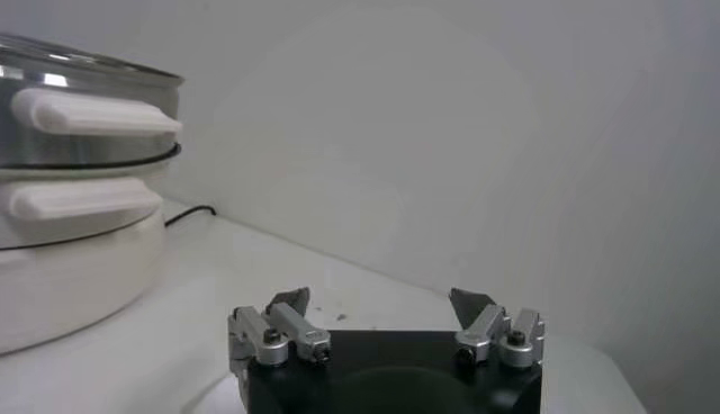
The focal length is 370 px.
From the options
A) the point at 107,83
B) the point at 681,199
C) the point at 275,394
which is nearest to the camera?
the point at 275,394

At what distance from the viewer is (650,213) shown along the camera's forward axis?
44.0 cm

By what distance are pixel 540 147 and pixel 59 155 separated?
48.1cm

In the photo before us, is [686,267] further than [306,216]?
No

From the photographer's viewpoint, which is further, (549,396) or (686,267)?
(686,267)

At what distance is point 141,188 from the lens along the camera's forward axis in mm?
291

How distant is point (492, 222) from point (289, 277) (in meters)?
0.284

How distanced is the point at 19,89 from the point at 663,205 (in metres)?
0.606

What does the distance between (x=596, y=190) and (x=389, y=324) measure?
11.96 inches

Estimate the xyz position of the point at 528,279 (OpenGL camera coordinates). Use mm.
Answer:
(225, -97, -503)

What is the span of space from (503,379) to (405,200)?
0.402 meters

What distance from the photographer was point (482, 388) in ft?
0.429

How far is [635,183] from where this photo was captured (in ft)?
1.439

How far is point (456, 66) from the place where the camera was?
474 mm

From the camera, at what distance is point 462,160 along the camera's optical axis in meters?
0.495

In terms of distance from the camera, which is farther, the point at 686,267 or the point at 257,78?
the point at 257,78

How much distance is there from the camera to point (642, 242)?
450mm

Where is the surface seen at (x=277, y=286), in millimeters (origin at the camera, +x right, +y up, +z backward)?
(-110, -98, -465)

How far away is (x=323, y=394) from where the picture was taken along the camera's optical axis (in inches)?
4.95

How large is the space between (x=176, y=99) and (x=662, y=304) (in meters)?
0.606

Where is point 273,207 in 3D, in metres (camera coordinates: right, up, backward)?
(-0.148, 0.002, -0.603)

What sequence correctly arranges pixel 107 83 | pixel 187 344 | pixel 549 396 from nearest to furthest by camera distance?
pixel 107 83
pixel 187 344
pixel 549 396

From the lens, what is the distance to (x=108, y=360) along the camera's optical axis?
297 mm
